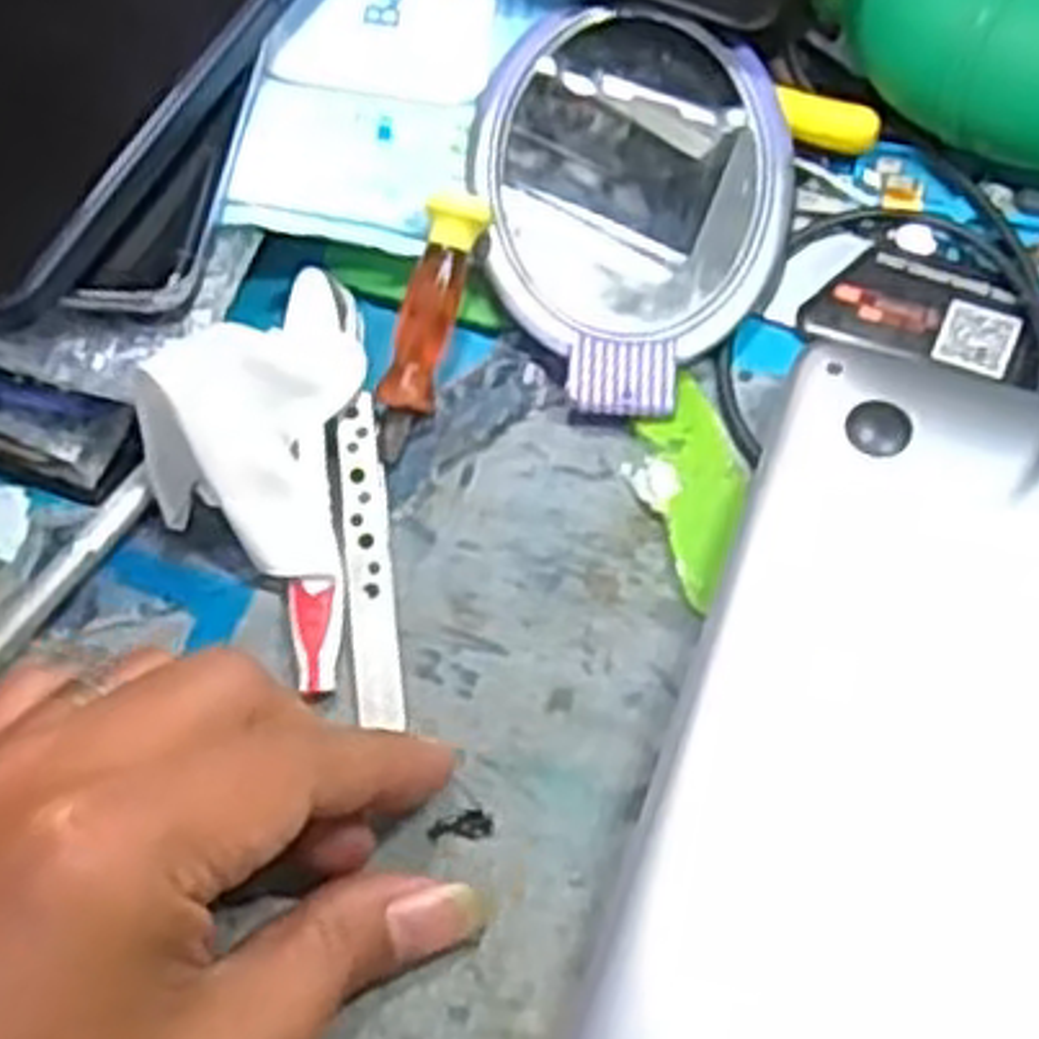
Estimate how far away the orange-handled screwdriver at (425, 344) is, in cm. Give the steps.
Opposite edges: (465, 192), (384, 462)
Actual size across the view ≈ 6.9 cm
Apparent size = sqrt((465 - 384)^2 + (462 - 192)^2) = 282 px
Focal length ≈ 1550 px
Depth = focal length * actual size / apparent size = 1550 * 6.9 / 282 = 37.9 cm
